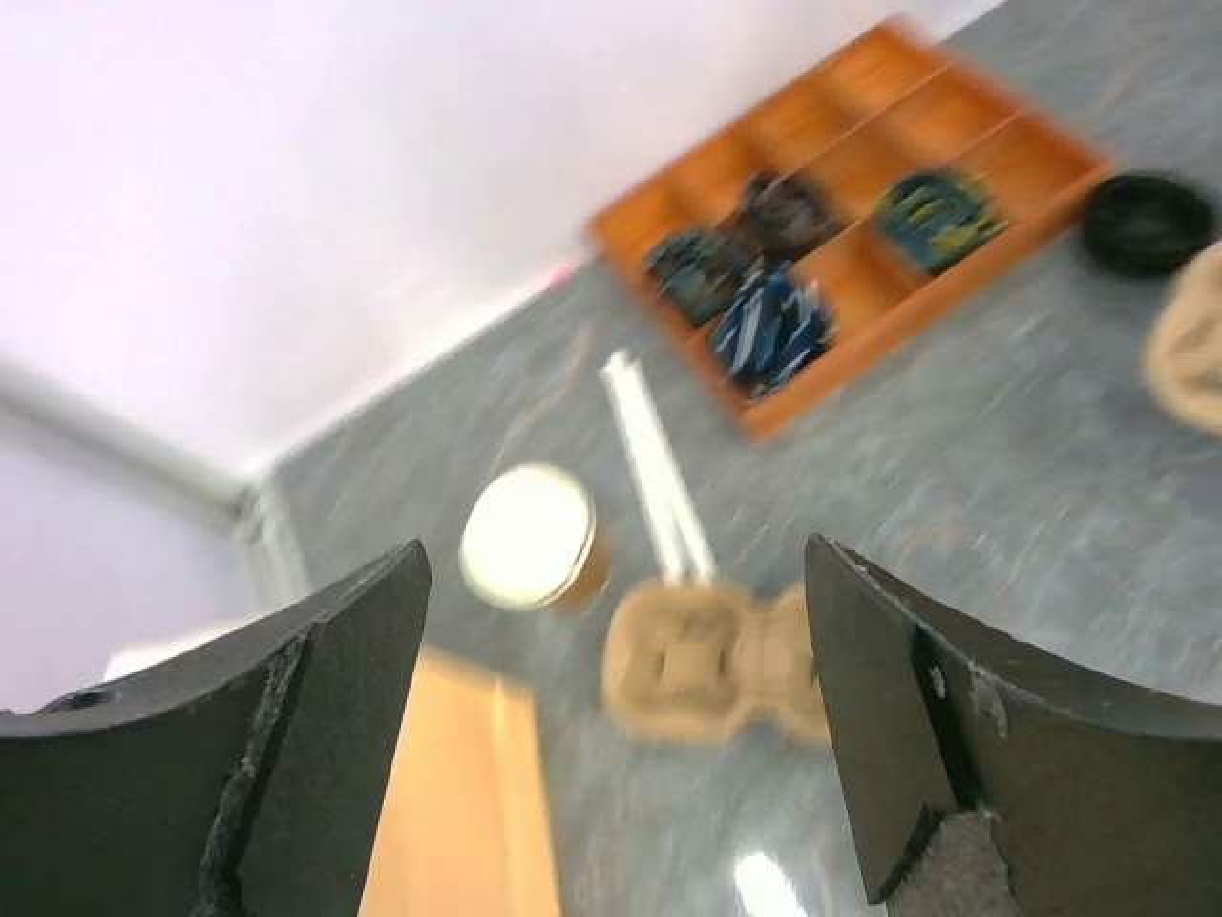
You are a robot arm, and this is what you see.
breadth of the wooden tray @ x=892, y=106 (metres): 0.355
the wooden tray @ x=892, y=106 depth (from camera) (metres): 0.657
